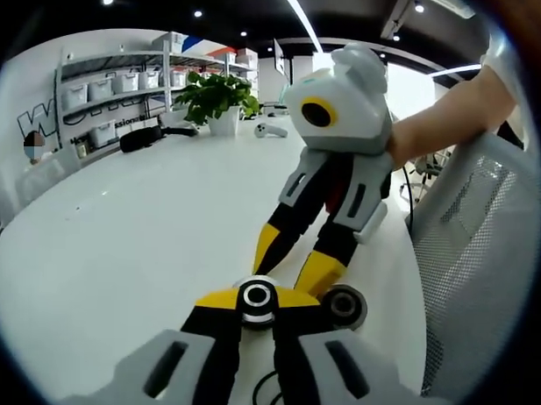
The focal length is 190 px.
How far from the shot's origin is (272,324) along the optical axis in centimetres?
11.3

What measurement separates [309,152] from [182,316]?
0.183 m

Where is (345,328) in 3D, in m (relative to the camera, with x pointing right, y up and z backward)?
(0.051, -0.084, -0.097)

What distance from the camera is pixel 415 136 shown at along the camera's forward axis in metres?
0.151

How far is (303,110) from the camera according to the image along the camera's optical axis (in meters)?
0.118

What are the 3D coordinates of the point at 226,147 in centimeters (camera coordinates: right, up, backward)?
(-13.6, 17.2, -55.2)

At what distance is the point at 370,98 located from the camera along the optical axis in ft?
0.325

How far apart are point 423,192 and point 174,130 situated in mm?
3054

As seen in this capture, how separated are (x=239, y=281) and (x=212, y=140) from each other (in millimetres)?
646

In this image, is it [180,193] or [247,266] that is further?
[180,193]

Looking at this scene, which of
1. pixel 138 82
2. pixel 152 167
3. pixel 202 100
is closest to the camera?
pixel 152 167

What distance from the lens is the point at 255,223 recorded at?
0.739ft

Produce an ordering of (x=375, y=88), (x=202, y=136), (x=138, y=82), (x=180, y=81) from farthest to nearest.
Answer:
(x=180, y=81) > (x=138, y=82) > (x=202, y=136) > (x=375, y=88)

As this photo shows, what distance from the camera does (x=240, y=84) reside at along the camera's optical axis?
0.654 meters

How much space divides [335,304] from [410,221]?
0.194m

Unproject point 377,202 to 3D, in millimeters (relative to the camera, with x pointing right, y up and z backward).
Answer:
(71, 0, -109)

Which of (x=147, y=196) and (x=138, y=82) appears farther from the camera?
(x=138, y=82)

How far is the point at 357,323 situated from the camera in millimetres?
99

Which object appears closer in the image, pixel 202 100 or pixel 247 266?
pixel 247 266

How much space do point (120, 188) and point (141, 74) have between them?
2.166m

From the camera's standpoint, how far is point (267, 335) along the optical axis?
0.360 feet

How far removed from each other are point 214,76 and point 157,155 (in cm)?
40.5

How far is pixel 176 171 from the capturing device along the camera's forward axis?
1.277 feet
